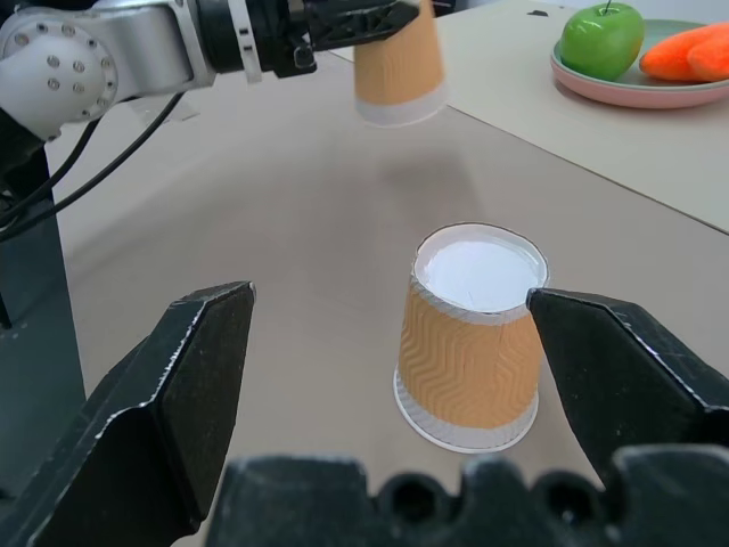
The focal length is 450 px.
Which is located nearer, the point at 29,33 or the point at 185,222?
the point at 29,33

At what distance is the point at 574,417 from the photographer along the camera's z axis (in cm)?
8.5

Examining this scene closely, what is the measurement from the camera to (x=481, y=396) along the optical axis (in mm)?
185

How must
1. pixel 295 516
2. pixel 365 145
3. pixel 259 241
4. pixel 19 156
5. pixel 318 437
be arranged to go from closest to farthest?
pixel 295 516 → pixel 318 437 → pixel 19 156 → pixel 259 241 → pixel 365 145

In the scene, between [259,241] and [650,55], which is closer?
[259,241]

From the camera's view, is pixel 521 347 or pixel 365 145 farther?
pixel 365 145

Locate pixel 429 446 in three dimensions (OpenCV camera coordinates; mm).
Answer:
(33, 82, 208)

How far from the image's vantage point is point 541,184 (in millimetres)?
367

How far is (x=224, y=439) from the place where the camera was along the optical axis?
79mm

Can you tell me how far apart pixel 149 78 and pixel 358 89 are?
145mm

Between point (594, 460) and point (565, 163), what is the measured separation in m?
0.36

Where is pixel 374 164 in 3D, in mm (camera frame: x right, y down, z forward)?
(14, -95, 408)

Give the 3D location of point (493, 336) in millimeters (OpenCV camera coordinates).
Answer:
(50, 25, 167)

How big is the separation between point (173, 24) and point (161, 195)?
0.17m

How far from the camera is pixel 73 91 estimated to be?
0.25 metres

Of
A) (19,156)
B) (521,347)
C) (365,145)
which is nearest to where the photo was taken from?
(521,347)

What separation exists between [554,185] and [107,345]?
0.34 m

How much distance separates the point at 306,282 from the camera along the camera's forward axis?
0.970 feet

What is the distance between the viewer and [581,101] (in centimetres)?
47.1

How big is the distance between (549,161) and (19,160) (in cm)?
39.0

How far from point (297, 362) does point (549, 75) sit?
0.48 m

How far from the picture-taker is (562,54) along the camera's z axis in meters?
0.48

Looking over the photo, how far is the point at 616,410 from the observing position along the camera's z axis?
0.234ft
